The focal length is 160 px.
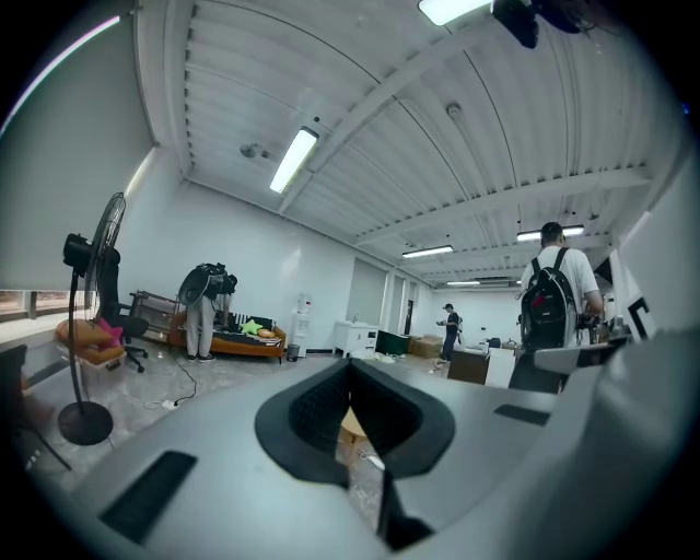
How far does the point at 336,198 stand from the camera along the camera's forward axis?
8.472 ft

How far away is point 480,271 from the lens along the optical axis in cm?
447.9

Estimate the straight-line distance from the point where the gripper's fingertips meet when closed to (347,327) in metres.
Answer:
3.54

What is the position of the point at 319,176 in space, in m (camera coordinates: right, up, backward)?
(-0.415, 1.452, -2.116)

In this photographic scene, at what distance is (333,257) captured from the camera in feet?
12.57

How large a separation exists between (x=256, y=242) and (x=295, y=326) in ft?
5.70

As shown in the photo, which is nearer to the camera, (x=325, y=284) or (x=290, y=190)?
(x=290, y=190)

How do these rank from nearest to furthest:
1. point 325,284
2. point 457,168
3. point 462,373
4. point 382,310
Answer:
point 457,168, point 462,373, point 325,284, point 382,310

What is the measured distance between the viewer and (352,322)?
13.142 ft

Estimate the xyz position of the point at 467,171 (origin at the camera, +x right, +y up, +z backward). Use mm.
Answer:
(1416, 1282, -1509)

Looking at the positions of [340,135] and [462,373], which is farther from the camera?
[462,373]

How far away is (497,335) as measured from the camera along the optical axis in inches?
165.29

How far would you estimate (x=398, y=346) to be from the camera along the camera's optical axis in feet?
13.70

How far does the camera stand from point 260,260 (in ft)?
9.28

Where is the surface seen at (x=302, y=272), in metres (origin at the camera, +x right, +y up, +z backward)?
(-0.968, 0.111, -3.346)

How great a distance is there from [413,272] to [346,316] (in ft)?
9.82

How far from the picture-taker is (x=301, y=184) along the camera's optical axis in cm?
207.4

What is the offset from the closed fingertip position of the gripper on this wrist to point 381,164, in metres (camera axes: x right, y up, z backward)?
(0.386, 1.449, -1.657)

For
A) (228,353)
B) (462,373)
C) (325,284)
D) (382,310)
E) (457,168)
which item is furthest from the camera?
(382,310)

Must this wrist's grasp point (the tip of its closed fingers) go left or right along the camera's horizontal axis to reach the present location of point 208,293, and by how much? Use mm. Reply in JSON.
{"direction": "left", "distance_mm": 1695}

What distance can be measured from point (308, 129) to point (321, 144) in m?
0.51

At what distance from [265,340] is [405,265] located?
13.951 ft

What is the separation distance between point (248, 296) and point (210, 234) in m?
1.28

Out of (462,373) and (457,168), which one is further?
(462,373)

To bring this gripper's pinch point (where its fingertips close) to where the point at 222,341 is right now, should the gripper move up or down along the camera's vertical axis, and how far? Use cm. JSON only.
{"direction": "down", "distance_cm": 81.6}

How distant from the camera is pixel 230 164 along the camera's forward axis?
188.5cm

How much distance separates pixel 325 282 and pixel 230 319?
6.703ft
